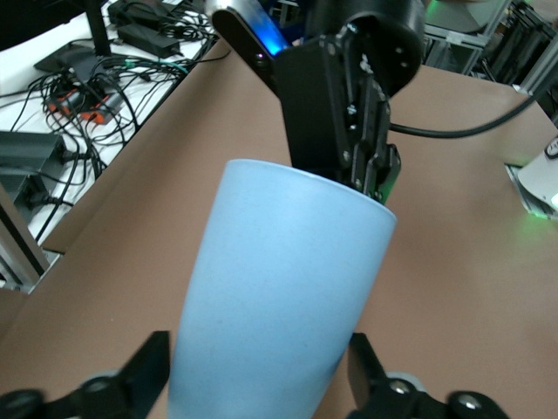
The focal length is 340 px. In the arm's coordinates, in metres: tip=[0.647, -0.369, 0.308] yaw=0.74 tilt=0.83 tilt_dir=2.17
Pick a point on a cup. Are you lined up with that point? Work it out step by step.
Cup: pixel (279, 297)
Spot straight below the gripper: (260, 341)
Gap right in the picture ≈ 0.002 m
Gap up in the picture ≈ -0.003 m
Picture right, in the arm's axes = (cos(yaw), sin(yaw)) = (cos(0.74), sin(0.74)) = (0.738, 0.674)
Picture up, in the arm's axes = (-sin(yaw), cos(yaw)) = (-0.674, 0.738)
Move = gap right × picture right + gap up × picture up = 0.002 × (0.738, 0.674) + (-0.003) × (-0.674, 0.738) = (0.003, -0.001) m
Goal = tip + move = (0.647, -0.369) + (0.003, -0.001) = (0.650, -0.370) m
Distance to move = √(0.003² + (-0.001)²) = 0.003 m
Lined up (within 0.02 m)? 0.003 < 0.02, so yes
